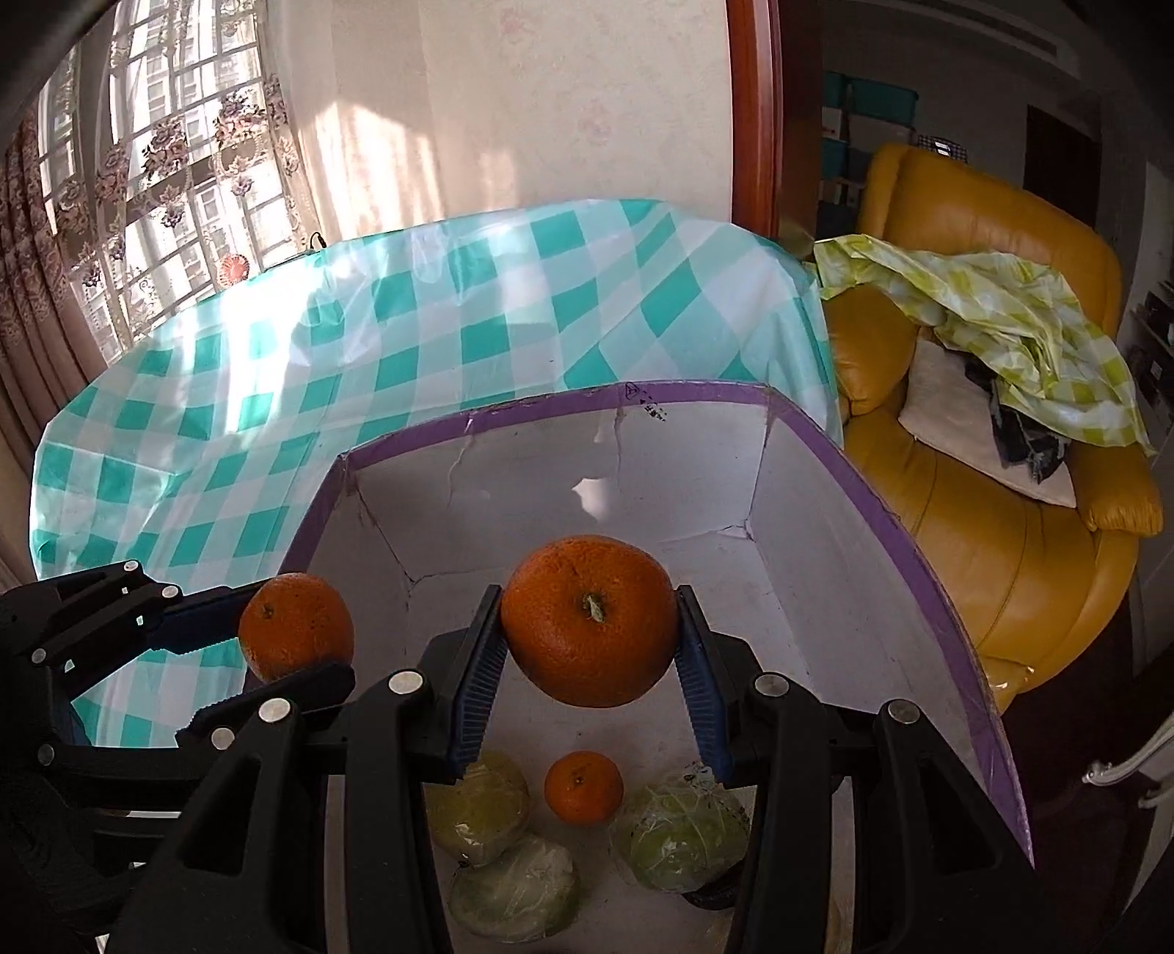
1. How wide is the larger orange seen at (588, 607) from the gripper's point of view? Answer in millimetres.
41 millimetres.
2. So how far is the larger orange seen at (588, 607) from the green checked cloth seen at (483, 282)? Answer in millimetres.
511 millimetres.
